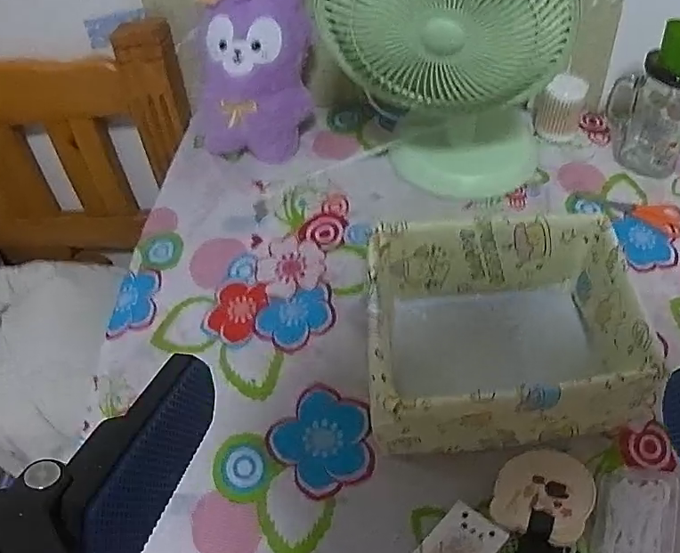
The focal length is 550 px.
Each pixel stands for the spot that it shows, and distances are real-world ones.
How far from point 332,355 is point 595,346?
0.221 metres

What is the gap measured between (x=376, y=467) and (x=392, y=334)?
0.115 m

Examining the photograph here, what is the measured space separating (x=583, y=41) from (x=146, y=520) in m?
0.685

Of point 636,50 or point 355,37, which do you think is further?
point 636,50

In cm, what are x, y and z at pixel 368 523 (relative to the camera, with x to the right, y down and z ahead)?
(1.5, 18.1, 37.2)

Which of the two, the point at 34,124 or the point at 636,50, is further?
the point at 34,124

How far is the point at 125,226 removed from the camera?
33.64 inches

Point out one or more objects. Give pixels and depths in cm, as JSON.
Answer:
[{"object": "empty box", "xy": [509, 338], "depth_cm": 44.8}]

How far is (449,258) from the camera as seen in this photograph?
0.436 m

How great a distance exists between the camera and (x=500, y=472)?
373 millimetres

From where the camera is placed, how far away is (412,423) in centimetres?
34.2

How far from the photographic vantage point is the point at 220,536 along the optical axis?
0.374 meters

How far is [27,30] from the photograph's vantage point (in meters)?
0.618

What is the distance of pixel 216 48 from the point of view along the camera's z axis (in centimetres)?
55.5

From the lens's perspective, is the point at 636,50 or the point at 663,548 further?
the point at 636,50

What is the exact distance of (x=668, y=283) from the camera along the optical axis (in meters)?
0.468

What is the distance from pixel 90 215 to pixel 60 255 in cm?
14.0

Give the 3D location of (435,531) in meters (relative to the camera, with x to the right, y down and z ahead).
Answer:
(0.058, 0.175, 0.340)
